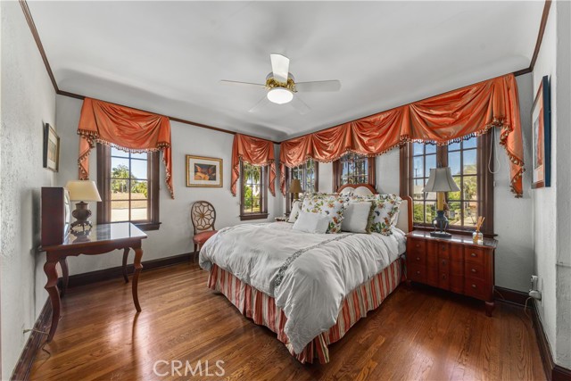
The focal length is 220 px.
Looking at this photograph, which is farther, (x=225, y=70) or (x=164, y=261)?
(x=164, y=261)

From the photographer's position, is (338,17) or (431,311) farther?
(431,311)

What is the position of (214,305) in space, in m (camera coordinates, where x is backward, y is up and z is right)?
(-2.41, -1.24, -0.76)

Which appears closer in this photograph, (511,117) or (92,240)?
(92,240)

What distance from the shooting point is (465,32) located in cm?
194

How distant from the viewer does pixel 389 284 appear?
8.48ft

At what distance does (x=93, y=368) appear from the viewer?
155cm

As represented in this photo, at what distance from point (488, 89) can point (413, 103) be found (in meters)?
0.78

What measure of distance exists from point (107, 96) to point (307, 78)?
2.76m

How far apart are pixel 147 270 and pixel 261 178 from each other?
281cm

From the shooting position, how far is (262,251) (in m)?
2.02

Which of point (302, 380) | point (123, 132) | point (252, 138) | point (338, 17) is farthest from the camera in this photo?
point (252, 138)

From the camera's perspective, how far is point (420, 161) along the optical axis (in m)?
3.21

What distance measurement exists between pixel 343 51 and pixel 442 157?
1955mm

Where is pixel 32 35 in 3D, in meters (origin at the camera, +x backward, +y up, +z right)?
(-1.84, 1.27, -2.08)

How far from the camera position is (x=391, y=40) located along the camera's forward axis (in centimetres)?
204

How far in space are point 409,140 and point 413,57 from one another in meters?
1.16

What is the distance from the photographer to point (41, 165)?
2.09 metres

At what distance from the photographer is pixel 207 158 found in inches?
167

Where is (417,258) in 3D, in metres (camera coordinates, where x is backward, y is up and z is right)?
(-2.68, -0.81, 1.59)

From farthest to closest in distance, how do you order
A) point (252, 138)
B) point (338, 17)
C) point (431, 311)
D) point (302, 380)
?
point (252, 138)
point (431, 311)
point (338, 17)
point (302, 380)

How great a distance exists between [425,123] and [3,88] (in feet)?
12.8

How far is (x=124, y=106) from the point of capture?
3.29 meters
